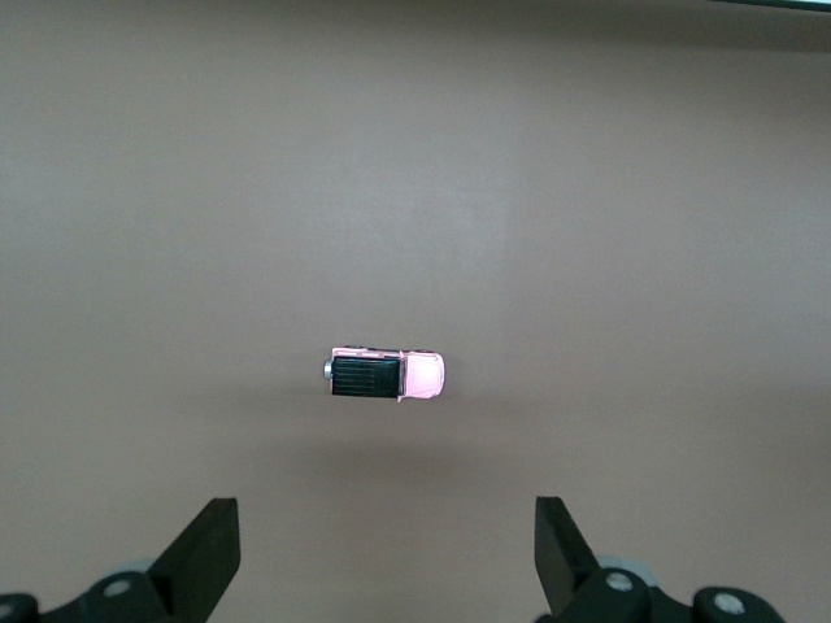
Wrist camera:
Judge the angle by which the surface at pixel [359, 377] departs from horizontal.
2°.

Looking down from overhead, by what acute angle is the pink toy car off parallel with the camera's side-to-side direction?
4°.

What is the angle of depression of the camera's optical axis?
87°.

